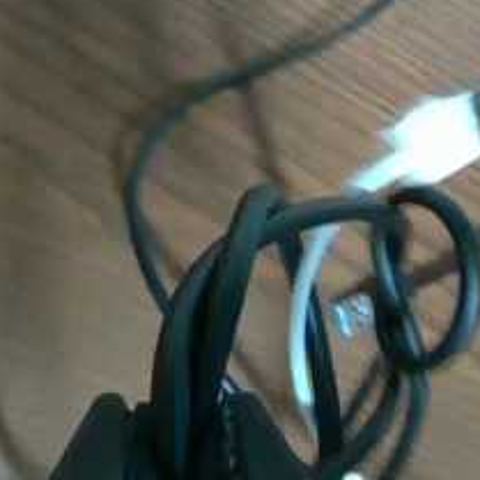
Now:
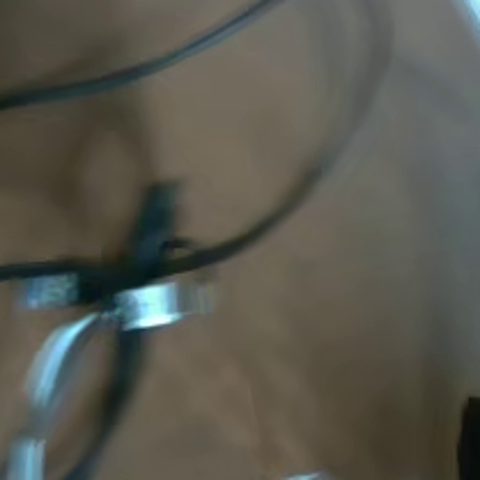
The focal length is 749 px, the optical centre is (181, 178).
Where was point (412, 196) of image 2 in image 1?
out of view
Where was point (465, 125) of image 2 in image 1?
out of view
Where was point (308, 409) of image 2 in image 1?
out of view
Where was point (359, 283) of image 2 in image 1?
out of view
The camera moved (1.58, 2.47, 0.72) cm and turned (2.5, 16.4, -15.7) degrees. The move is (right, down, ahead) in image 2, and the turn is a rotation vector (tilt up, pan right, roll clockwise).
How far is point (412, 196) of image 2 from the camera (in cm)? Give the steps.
Match in image 1: out of view, so can't triangulate
Estimated depth ≈ 45.9 cm
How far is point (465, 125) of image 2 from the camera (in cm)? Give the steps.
Match in image 1: out of view, so can't triangulate
Estimated depth ≈ 51.1 cm
